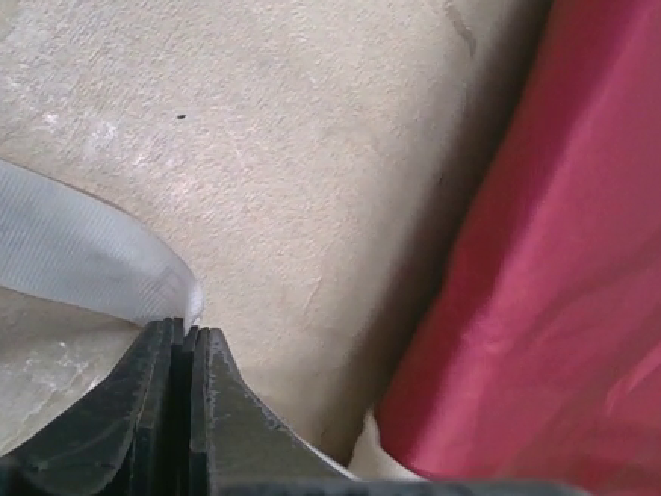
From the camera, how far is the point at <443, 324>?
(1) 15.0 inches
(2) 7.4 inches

2

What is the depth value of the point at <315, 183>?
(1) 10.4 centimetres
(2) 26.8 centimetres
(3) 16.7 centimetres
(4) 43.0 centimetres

3

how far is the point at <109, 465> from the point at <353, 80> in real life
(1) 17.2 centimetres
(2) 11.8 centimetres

2

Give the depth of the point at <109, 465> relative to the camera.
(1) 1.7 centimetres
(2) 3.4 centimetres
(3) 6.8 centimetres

3

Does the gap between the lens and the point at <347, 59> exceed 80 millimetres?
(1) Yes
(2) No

1

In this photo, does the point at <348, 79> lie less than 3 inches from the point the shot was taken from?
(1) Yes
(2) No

2

